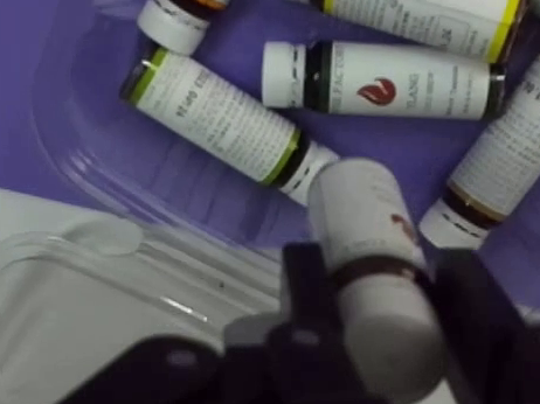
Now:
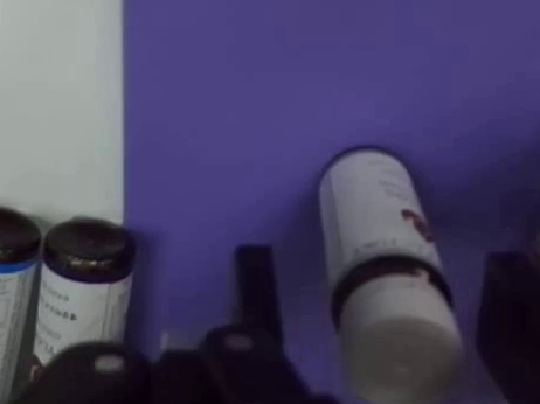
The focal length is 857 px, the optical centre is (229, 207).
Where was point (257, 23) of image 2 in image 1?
out of view
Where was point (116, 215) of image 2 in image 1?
out of view
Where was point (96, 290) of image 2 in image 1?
out of view
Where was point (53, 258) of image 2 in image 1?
out of view
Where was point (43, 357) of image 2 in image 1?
out of view
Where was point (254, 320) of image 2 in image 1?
on the gripper
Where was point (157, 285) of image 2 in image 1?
out of view
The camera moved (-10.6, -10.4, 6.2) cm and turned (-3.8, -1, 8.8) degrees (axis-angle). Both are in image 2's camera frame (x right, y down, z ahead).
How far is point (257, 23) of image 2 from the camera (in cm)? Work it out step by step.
Same point in image 1: out of view, so can't triangulate
Depth by eye ≈ 20.9 cm
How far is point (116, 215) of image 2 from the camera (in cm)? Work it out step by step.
Same point in image 1: out of view, so can't triangulate
Depth by eye ≈ 23.4 cm
